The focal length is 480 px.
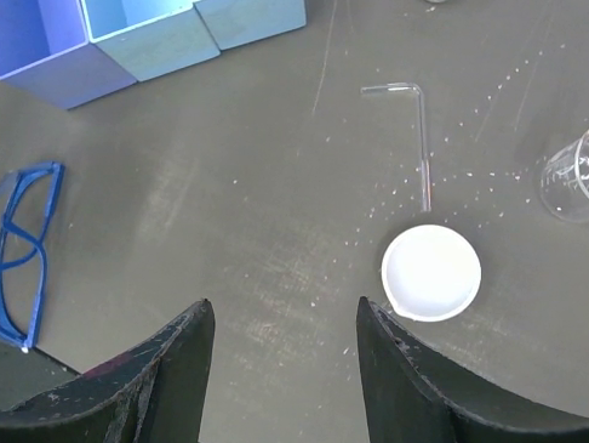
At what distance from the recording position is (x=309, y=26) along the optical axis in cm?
37.9

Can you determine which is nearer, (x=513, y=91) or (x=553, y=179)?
(x=553, y=179)

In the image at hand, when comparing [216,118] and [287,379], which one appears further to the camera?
[216,118]

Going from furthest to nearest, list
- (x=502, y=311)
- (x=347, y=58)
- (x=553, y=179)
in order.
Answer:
(x=347, y=58)
(x=502, y=311)
(x=553, y=179)

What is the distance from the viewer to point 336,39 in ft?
1.228

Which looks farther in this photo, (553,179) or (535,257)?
(535,257)

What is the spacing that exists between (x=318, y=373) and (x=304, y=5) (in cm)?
26.8

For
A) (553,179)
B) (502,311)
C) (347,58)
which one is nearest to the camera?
(553,179)

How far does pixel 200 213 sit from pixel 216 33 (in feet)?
0.438

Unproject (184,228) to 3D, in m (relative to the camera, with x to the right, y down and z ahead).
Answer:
(-0.086, 0.006, 0.374)

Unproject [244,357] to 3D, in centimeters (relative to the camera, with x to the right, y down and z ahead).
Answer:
(-3.8, 10.3, 35.5)

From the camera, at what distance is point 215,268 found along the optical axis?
14.44 inches

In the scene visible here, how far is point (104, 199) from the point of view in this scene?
1.270ft

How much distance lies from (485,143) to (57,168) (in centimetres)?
33.6

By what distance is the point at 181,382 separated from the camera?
0.101 metres

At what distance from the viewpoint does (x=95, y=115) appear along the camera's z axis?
0.397 metres

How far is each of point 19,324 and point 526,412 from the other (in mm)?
415

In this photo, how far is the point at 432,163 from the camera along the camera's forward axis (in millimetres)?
352

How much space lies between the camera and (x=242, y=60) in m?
0.383

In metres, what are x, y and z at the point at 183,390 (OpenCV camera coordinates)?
(-0.024, 0.037, 0.103)

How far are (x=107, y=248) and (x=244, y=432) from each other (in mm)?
181

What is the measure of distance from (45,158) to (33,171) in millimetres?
15

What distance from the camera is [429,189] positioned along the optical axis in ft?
1.148
